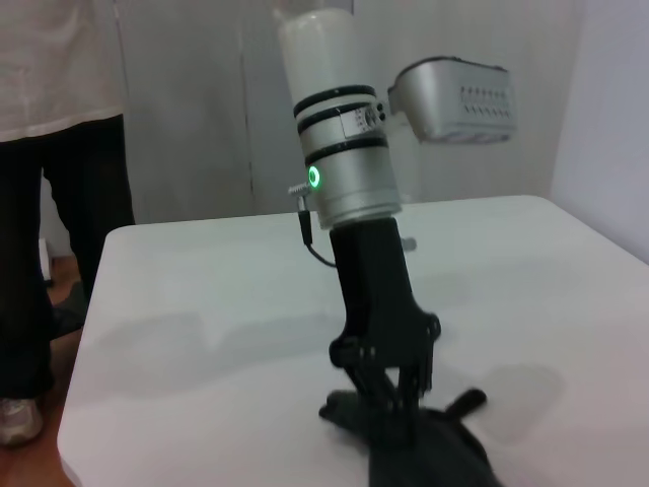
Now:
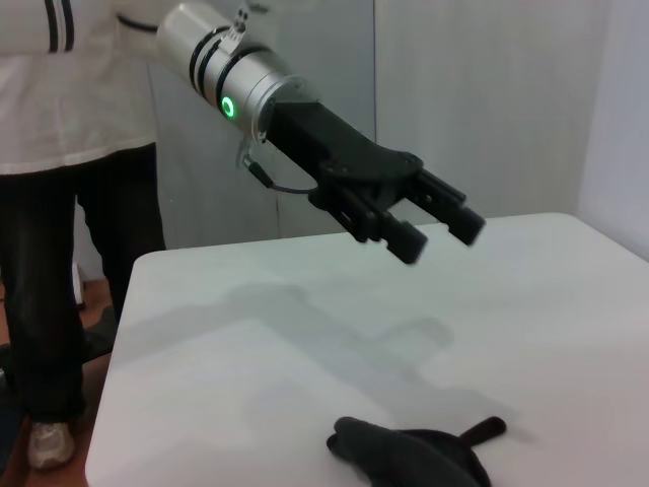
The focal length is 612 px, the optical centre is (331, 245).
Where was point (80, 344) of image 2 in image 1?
[48, 320]
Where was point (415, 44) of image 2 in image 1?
[391, 20]
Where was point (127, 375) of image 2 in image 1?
[99, 351]
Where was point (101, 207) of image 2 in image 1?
[69, 180]
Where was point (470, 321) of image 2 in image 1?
[443, 298]
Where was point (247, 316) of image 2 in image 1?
[222, 291]
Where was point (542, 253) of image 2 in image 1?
[514, 232]
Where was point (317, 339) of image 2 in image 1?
[293, 315]
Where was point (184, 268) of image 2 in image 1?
[156, 243]
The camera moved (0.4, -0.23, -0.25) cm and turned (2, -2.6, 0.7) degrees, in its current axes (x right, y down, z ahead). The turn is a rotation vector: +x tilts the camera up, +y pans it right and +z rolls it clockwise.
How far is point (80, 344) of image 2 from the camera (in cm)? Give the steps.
In image 1: (48, 320)
Lens distortion: small
Corrected for the turn = (48, 320) rotated by (-2, 2.6, -0.7) degrees = (81, 343)
Disparity in x = 81 − 80 = 1 px, too small to triangulate
Depth ≈ 138.6 cm
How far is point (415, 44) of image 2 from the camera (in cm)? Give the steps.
In image 1: (391, 20)
Lens distortion: small
Corrected for the turn = (391, 20) rotated by (-2, 2.6, -0.7) degrees = (416, 42)
Disparity in y = 42 − 44 = -2 px, too small to triangulate
Depth ≈ 154.5 cm
